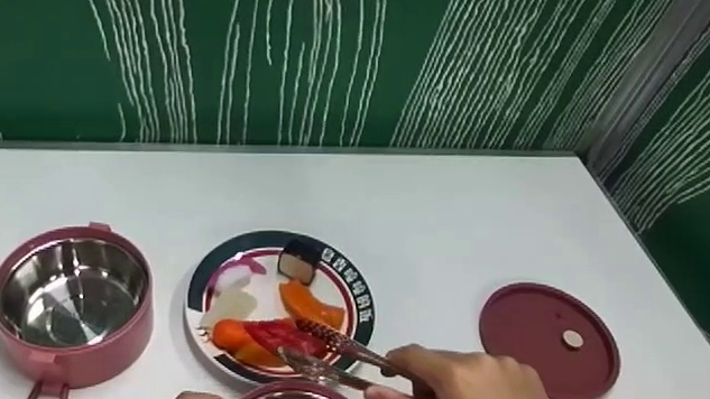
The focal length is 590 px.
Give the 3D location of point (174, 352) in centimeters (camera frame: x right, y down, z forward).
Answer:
(-18.0, 15.2, 56.7)

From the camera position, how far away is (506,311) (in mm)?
692

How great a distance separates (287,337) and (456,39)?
1.561 ft

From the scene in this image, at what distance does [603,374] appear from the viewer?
25.79 inches

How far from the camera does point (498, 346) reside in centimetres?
66.3

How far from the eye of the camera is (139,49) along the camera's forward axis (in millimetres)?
693

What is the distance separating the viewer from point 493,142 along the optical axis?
0.948m

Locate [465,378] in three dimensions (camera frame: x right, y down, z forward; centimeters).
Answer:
(7.4, 12.2, 41.6)

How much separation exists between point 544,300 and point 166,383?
0.431 m

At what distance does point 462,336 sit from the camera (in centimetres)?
65.9

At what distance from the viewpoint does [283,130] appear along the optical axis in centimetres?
84.0

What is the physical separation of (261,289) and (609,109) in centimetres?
61.3

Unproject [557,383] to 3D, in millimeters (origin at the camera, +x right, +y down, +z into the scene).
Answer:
(204, 189, 640)

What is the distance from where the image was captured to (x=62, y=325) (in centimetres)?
55.3

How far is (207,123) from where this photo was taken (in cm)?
80.3
